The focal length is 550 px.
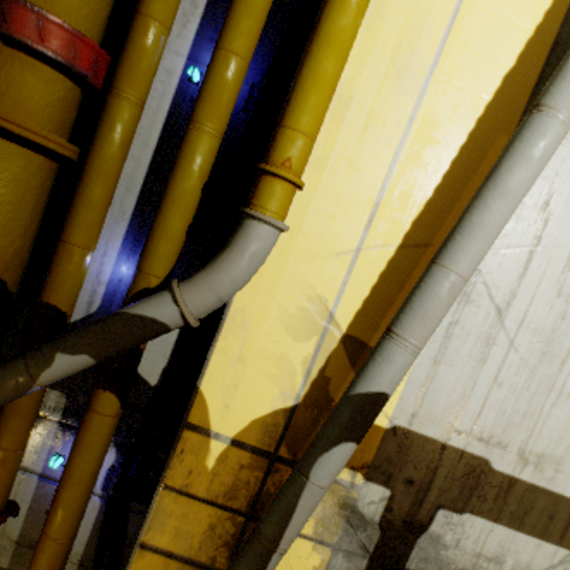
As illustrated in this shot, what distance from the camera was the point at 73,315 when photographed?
13.3 ft

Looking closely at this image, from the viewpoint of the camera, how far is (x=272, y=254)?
3688 mm

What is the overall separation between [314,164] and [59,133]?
1645 mm

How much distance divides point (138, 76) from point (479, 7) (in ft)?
7.20

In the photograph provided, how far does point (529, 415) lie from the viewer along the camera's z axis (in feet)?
12.6

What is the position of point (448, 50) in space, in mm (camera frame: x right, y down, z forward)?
(1030, -1453, 3717)

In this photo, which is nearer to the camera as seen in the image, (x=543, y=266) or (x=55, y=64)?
(x=55, y=64)

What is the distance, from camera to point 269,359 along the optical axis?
3.71m

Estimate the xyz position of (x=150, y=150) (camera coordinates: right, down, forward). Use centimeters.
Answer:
(-97, -93, 406)

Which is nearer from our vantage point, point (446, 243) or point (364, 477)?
point (446, 243)

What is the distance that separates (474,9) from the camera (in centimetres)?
372

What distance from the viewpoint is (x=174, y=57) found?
4054 millimetres

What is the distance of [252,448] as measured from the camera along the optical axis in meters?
3.72

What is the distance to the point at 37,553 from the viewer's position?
372cm

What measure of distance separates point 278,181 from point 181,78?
53.4 inches

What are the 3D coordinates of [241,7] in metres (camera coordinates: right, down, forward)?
(-0.28, -1.71, 3.67)

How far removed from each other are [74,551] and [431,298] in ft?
11.0

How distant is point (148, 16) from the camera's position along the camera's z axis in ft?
11.9

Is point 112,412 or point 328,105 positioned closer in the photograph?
point 328,105

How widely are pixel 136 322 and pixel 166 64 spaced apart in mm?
1938

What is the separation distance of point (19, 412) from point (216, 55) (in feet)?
8.86
